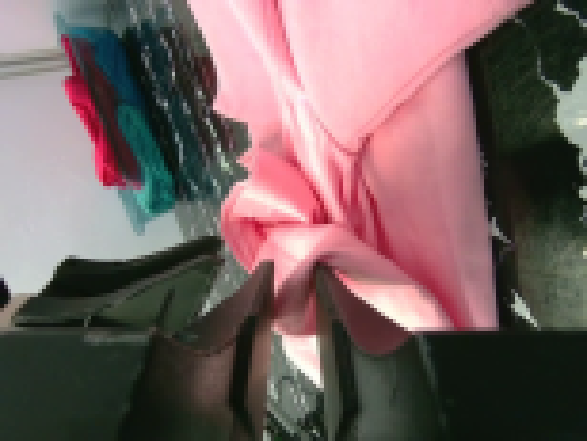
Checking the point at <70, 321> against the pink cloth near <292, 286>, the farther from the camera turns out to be the point at <70, 321>.
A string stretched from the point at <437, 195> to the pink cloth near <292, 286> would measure 2.7 in.
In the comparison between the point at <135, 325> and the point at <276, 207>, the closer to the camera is the point at <276, 207>.
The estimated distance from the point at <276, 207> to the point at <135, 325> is 5.1 in.
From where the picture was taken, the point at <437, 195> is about 5.7 in away.
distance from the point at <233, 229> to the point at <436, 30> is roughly 6.0 in
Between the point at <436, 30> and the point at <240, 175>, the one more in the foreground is the point at <436, 30>.
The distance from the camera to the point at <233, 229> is 8.8 in.
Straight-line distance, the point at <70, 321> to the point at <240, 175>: 7.4 in.
